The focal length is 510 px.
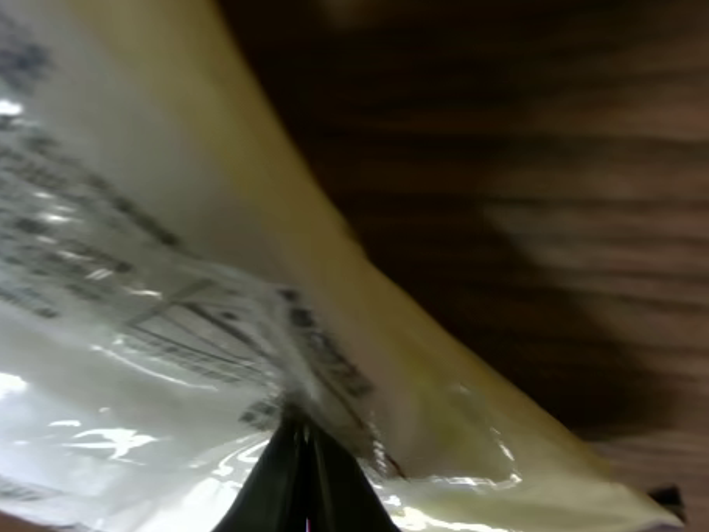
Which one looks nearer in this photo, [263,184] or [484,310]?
[263,184]

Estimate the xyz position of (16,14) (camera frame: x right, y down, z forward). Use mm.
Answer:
(-38, -29, 53)

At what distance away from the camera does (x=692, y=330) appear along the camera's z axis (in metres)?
0.085

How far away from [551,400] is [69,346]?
90 millimetres

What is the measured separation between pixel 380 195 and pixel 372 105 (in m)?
0.014

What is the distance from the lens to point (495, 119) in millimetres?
65

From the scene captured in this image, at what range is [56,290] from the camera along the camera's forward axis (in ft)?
0.246

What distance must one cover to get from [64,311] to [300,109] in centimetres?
5.0

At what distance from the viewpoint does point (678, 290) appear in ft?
0.262

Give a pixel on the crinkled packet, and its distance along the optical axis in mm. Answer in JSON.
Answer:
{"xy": [95, 296], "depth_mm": 75}

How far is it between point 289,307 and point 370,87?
3.2 centimetres

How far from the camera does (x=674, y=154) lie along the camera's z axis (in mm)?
66

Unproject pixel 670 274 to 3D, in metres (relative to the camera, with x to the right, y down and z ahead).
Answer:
(0.046, 0.001, 0.078)

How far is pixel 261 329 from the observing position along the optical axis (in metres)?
0.077

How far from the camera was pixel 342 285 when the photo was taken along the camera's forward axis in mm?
74

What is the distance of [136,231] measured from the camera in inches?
2.64

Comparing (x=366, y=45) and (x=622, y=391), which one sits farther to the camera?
(x=622, y=391)
